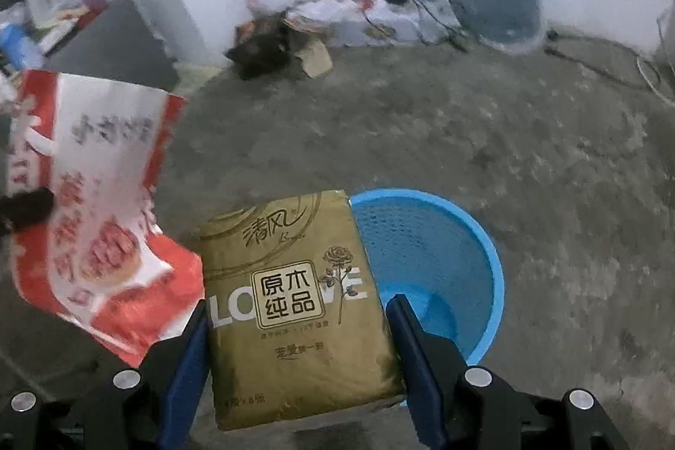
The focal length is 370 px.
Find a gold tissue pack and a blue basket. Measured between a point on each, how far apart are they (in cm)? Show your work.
Gold tissue pack: at (298, 306), depth ~ 10.2 cm
Blue basket: at (431, 264), depth ~ 50.8 cm
Gap in the image plane ~ 19.4 cm
Depth gap = 50.8 - 10.2 = 40.6 cm
Straight-line distance = sqrt(gap in the image plane**2 + depth gap**2) = sqrt(19.4**2 + 40.6**2) = 45.0 cm
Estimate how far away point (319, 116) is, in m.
0.894
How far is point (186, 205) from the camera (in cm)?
86.7
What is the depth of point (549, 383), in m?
0.421
